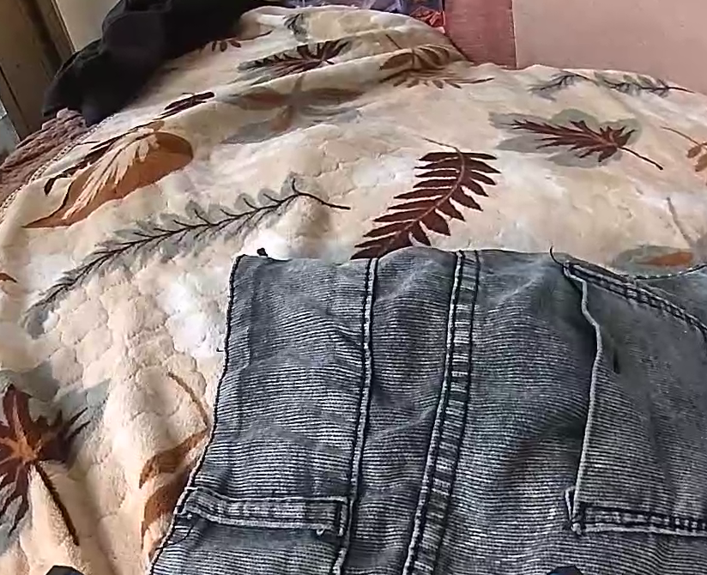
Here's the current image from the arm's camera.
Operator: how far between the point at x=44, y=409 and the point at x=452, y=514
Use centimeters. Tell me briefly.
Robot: A string stretched from the point at x=44, y=409 to the point at x=452, y=514 would measure 21.7 cm.
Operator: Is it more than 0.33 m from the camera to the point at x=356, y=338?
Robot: no
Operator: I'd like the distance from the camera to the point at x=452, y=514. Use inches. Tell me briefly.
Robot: The point at x=452, y=514 has a depth from the camera of 6.4 in.
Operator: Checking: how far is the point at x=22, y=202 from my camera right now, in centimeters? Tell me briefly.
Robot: The point at x=22, y=202 appears at a camera distance of 42.5 cm.
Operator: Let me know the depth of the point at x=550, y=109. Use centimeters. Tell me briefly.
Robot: Looking through the camera, the point at x=550, y=109 is about 48.6 cm away.
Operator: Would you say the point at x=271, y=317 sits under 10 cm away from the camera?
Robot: no
